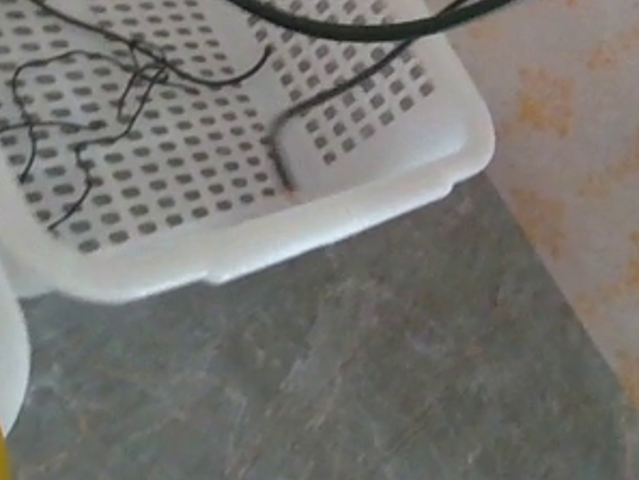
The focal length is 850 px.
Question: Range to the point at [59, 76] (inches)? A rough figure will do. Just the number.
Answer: 16

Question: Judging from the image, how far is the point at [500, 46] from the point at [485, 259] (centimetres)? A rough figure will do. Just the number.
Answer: 18

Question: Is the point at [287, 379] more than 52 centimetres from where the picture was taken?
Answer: no

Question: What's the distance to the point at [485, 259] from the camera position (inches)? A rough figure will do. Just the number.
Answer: 21

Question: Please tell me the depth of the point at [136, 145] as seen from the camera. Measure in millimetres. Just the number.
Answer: 413

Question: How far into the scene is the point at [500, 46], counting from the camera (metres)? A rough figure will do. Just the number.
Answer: 0.62

